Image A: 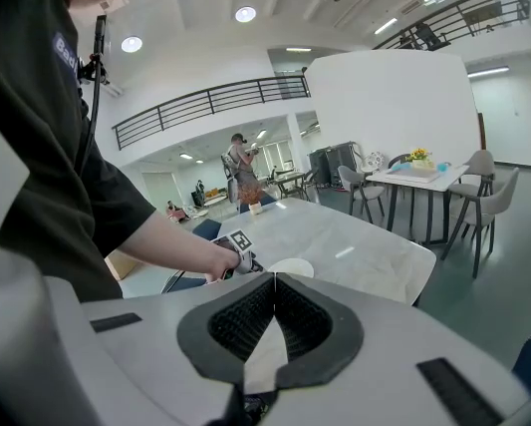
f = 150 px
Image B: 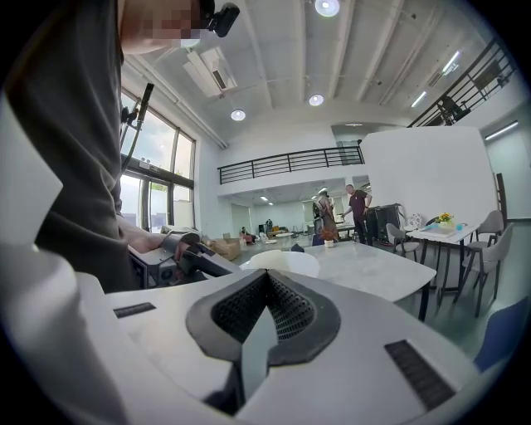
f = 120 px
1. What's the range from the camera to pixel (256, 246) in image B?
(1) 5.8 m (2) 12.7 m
(1)
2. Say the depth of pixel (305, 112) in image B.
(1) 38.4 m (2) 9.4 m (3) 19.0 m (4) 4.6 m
(4)
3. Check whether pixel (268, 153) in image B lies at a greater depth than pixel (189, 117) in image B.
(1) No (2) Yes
(2)
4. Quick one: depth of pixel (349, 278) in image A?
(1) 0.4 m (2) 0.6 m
(1)
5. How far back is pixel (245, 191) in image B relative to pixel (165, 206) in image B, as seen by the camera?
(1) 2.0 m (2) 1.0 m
(1)
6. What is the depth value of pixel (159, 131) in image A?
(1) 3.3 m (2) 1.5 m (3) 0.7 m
(1)
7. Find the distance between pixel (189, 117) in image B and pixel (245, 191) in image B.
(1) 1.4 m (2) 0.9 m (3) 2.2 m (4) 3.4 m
(4)
